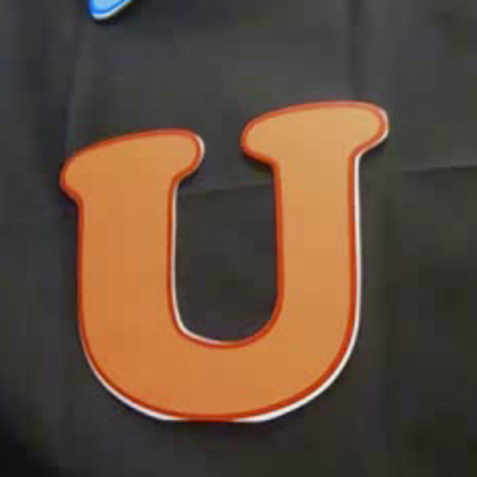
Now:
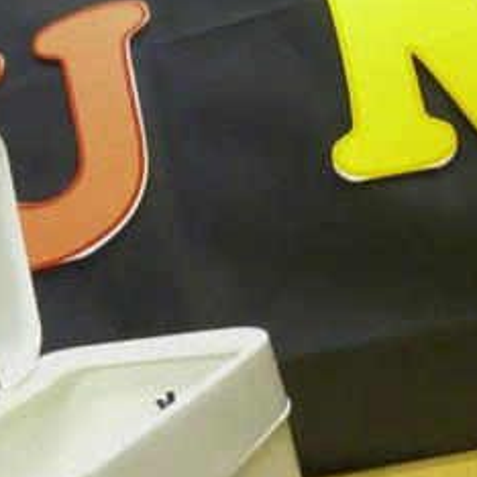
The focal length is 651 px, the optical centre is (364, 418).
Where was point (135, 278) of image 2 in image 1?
[318, 457]
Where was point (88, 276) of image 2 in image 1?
[264, 441]
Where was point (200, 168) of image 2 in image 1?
[415, 340]
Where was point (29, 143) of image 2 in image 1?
[221, 263]
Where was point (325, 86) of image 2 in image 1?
out of view
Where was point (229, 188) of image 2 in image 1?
[453, 378]
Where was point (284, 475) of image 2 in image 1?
out of view
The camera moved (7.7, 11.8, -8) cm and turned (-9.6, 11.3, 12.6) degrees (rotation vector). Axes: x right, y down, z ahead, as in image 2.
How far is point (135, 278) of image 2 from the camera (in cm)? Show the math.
Match in image 1: (318, 457)
Lens distortion: too large to triangulate
Estimated depth ≈ 56.8 cm
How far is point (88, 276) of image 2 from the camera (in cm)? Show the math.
Match in image 1: (264, 441)
Lens distortion: too large to triangulate
Estimated depth ≈ 56.6 cm
